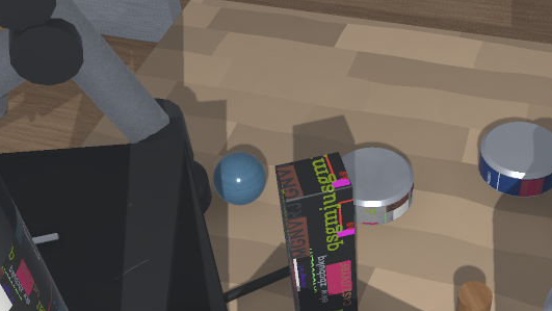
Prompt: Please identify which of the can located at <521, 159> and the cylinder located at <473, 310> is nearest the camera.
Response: the cylinder

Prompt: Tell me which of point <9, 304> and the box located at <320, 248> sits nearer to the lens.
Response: point <9, 304>

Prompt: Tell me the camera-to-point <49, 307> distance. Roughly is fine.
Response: about 339 mm

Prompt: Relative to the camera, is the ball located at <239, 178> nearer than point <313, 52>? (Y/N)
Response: Y

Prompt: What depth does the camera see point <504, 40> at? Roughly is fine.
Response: about 991 mm

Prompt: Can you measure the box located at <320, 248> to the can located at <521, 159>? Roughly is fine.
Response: about 292 mm

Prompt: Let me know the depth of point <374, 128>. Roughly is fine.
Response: about 896 mm

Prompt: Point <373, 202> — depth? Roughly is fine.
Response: about 769 mm

